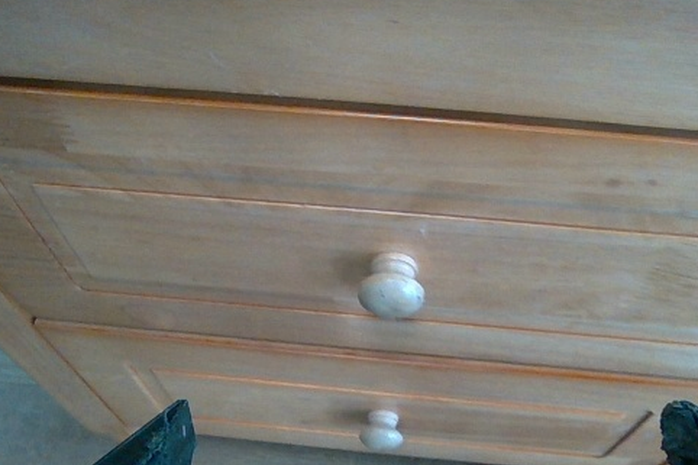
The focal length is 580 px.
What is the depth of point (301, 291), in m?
0.25
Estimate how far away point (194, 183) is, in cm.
20.1
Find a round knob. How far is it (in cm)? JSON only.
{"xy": [391, 293], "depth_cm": 21.4}
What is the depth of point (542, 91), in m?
0.16
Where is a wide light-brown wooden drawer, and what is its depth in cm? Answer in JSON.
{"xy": [465, 410], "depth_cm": 33.4}
